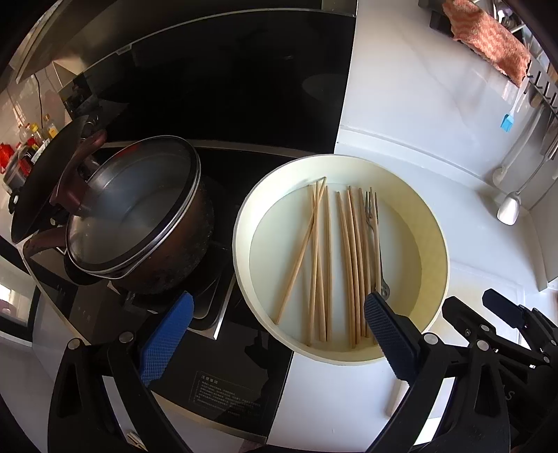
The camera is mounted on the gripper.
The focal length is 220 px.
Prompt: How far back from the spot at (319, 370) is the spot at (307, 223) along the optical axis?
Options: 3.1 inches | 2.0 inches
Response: 3.1 inches

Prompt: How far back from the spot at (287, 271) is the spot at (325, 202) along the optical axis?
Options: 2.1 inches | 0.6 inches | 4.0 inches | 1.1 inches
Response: 2.1 inches

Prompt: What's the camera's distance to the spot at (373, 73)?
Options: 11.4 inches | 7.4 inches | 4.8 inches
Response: 11.4 inches

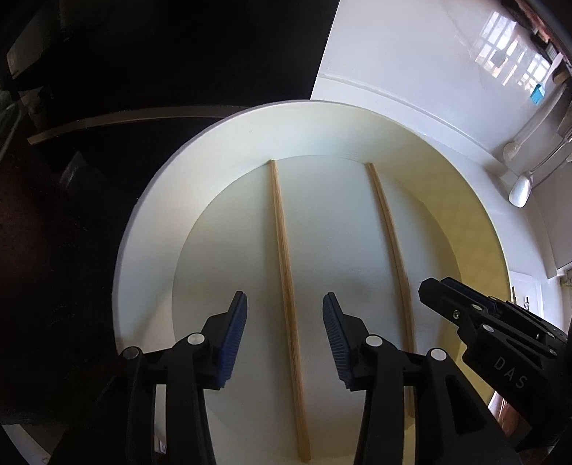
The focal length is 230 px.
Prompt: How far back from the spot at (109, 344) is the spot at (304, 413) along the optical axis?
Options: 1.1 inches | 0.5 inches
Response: 1.1 inches

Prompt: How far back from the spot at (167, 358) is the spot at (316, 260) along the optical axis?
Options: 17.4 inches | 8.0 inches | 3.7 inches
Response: 3.7 inches

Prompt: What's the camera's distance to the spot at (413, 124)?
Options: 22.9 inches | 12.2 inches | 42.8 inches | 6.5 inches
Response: 12.2 inches

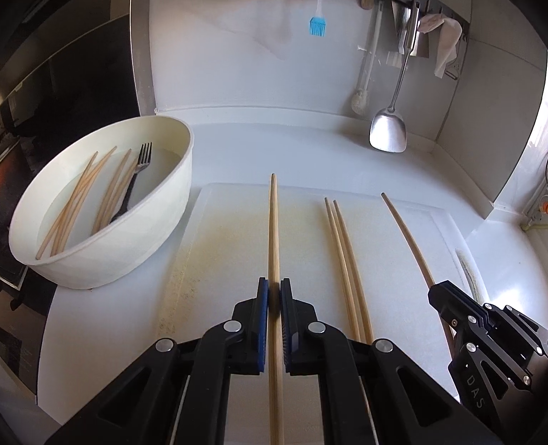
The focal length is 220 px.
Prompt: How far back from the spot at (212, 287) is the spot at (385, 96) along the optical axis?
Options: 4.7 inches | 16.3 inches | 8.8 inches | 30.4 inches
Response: 8.8 inches

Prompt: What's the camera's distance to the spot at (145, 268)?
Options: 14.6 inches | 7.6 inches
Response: 7.6 inches

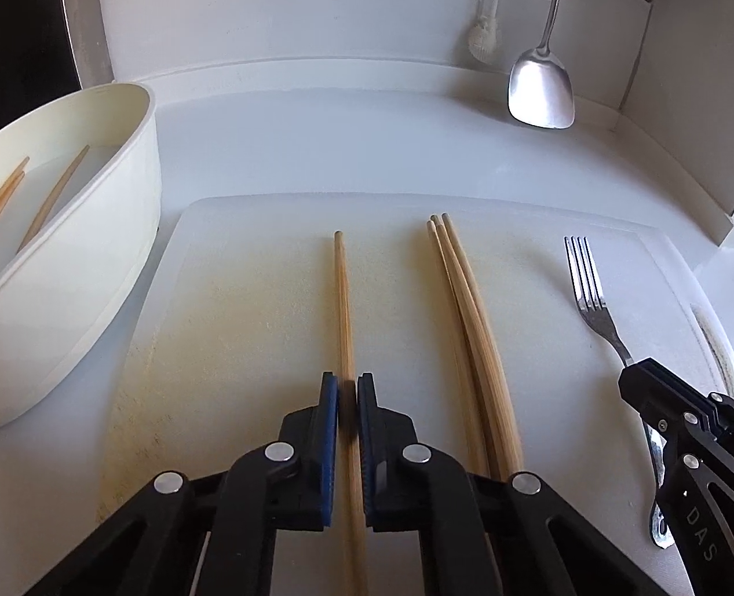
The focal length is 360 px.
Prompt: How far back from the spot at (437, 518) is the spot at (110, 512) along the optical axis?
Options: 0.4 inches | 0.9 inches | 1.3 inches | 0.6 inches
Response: 1.3 inches

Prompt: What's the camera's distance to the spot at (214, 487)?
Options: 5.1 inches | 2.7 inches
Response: 2.7 inches

